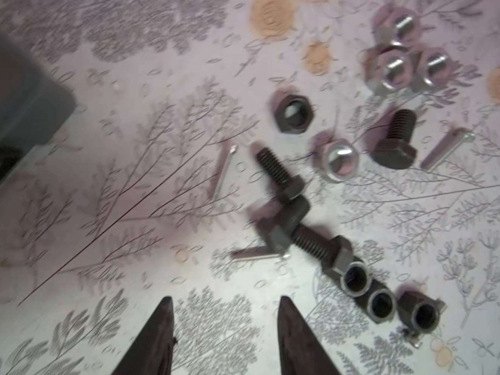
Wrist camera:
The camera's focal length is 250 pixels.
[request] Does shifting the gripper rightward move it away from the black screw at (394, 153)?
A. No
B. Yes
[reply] A. No
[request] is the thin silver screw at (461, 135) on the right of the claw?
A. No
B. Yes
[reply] B. Yes
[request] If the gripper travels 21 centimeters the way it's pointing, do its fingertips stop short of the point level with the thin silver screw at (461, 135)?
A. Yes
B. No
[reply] B. No
